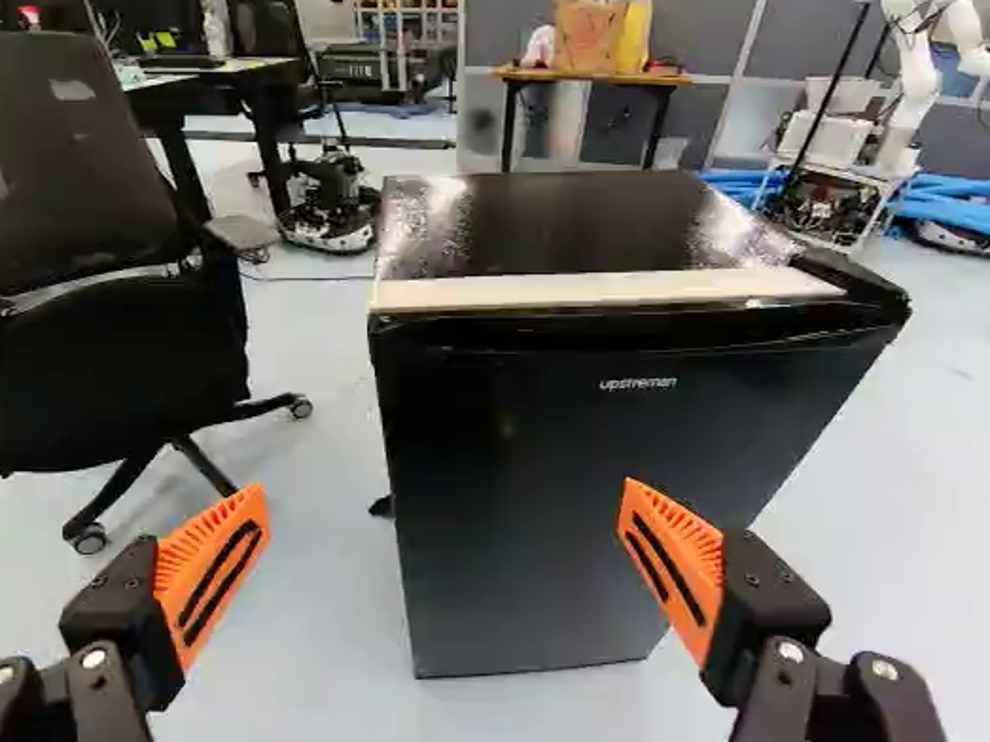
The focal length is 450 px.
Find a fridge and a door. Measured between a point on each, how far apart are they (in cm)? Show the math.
Fridge: pixel (568, 224), depth ≈ 50.2 cm
Door: pixel (549, 443), depth ≈ 44.2 cm
Offset in the image plane ≈ 24.1 cm
Depth offset = 50.2 - 44.2 = 6.0 cm
Straight-line distance = √(offset in the image plane² + depth offset²) = √(24.1² + 6.0²) = 24.8 cm
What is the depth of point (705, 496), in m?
0.52
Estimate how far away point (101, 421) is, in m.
0.76
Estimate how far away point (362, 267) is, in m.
2.15
